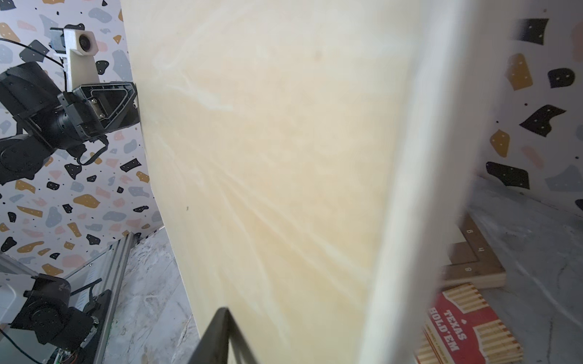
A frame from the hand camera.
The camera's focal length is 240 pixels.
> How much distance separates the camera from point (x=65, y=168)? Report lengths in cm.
approx. 62.1 centimeters
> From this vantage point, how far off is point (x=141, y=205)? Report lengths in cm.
approx. 73.6 centimeters
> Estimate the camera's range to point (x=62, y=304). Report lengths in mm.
approx. 447 millimeters
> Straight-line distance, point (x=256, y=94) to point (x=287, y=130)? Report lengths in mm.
approx. 11 millimeters
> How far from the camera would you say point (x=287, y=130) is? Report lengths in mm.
approx. 44 millimeters
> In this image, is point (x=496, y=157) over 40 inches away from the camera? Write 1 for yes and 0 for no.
0
